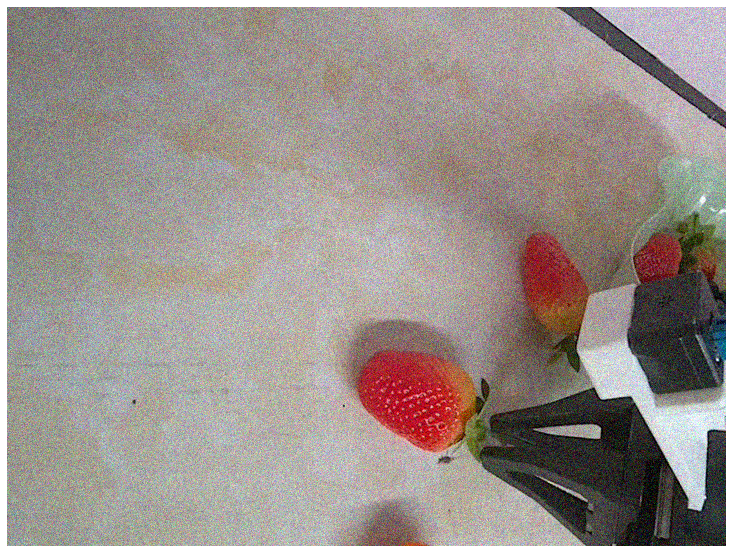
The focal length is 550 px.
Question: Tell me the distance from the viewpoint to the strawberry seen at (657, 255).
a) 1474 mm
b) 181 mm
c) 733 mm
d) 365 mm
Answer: d

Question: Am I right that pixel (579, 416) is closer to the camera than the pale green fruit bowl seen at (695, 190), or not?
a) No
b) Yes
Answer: b

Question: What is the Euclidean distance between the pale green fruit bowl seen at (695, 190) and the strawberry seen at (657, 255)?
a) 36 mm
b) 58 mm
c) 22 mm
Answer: b

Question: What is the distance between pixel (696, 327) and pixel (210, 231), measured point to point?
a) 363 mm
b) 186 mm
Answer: b

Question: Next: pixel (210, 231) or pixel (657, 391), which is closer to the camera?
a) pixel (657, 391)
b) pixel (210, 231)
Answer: a

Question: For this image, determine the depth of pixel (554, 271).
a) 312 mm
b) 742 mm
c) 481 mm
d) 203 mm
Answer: a

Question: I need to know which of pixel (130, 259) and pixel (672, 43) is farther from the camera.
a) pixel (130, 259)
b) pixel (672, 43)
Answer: b

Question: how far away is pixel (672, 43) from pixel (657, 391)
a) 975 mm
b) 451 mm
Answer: b

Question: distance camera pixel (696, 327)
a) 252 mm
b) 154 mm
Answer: b

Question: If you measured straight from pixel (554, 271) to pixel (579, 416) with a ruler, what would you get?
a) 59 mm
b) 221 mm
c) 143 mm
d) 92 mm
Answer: d

